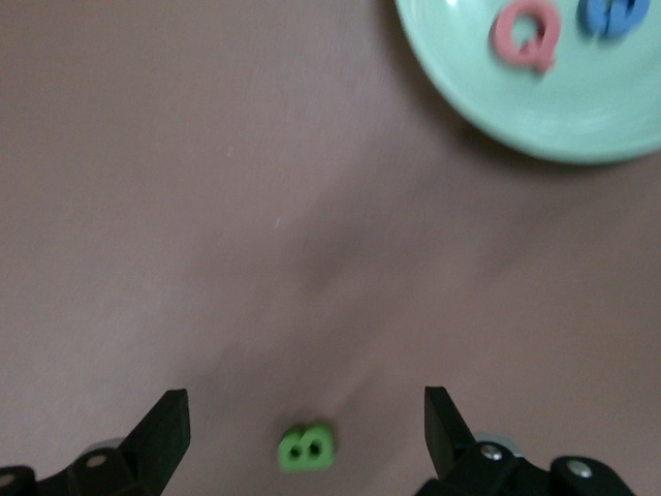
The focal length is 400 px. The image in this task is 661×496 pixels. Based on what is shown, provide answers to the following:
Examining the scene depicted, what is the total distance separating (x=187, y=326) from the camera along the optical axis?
0.23 m

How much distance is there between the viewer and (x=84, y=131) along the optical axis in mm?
210

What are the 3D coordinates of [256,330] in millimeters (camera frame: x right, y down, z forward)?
(-44, 46, 229)

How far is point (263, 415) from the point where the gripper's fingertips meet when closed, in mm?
89

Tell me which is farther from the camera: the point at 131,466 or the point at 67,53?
the point at 67,53

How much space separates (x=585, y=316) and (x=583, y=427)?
7.1 centimetres

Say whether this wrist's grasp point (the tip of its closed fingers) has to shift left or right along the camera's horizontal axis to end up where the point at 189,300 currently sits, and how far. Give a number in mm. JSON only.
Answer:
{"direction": "left", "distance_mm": 70}

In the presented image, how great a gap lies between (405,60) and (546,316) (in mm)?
165

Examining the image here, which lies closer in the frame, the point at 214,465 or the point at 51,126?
the point at 51,126

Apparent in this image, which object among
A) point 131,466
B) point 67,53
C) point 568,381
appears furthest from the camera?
point 568,381

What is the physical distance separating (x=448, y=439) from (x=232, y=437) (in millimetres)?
167

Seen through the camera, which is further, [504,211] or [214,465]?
[214,465]

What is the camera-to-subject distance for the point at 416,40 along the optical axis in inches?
7.21

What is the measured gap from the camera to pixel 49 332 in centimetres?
22.7

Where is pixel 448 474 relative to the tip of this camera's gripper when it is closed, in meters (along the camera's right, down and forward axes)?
(0.038, -0.007, -0.070)

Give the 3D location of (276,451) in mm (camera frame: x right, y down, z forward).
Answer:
(-34, 122, 241)

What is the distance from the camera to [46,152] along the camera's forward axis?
0.21 m

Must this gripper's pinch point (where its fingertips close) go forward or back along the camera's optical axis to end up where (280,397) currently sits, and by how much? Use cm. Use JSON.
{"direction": "forward", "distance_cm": 7.2}

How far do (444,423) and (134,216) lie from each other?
0.19 meters

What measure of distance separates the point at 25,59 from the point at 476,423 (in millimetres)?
321

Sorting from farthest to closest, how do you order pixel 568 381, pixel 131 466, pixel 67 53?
1. pixel 568 381
2. pixel 67 53
3. pixel 131 466

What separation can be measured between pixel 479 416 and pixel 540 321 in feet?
0.22

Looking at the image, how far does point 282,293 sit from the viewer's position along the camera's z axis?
0.23 metres

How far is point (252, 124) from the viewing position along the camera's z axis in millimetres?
212

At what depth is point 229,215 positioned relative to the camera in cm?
21.9

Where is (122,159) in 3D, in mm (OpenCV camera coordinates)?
(-113, -48, 213)

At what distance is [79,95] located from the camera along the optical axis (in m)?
0.21
